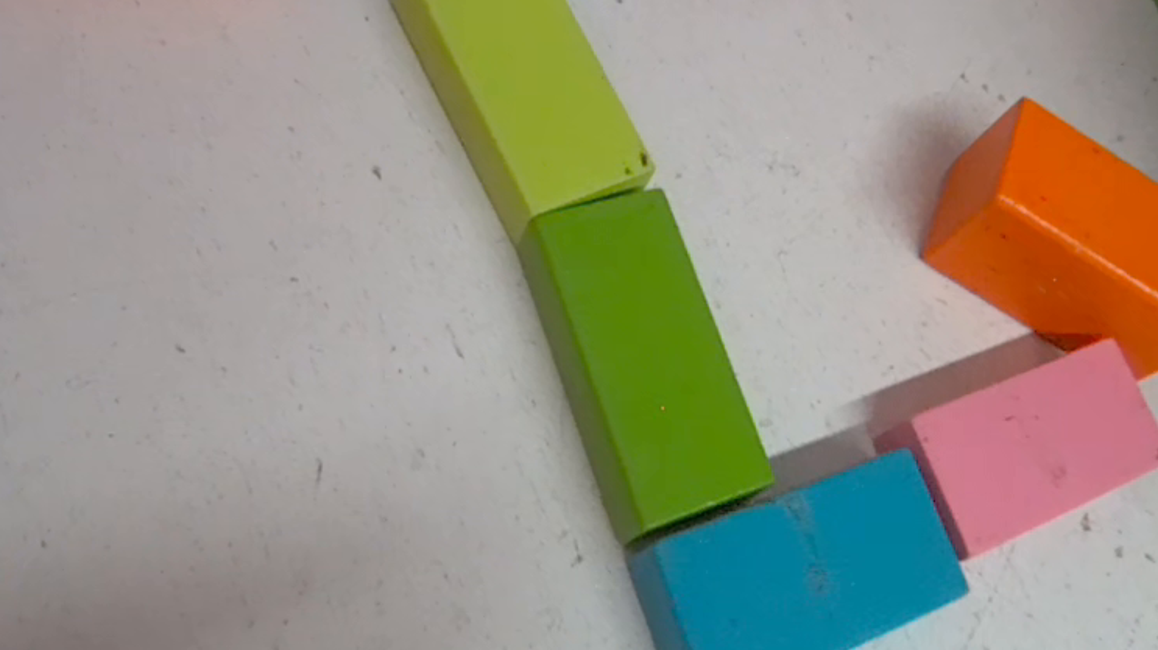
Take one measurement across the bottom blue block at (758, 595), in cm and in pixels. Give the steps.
Physical size ≈ 6.0 cm
Edges: (655, 637), (940, 523)
Size in pixels = √((940 - 655)² + (637 - 523)²) = 307 px
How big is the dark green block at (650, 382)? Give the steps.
Physical size ≈ 6.0 cm
Edges: (584, 204), (699, 515)
Size in pixels = √((699 - 584)² + (515 - 204)²) = 332 px
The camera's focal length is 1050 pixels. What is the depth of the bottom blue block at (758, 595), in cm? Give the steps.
Depth = focal length × physical size / size in pixels = 1050 × 6.0 / 307 = 20.5 cm
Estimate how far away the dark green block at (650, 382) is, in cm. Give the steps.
Depth = focal length × physical size / size in pixels = 1050 × 6.0 / 332 = 19.0 cm
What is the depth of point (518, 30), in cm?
21.3
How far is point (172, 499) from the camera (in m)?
0.18
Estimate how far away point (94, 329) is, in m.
0.18
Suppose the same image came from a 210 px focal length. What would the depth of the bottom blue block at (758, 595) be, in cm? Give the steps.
Depth = focal length × physical size / size in pixels = 210 × 6.0 / 307 = 4.1 cm
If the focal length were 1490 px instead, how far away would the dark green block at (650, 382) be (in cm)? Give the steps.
Depth = focal length × physical size / size in pixels = 1490 × 6.0 / 332 = 26.9 cm
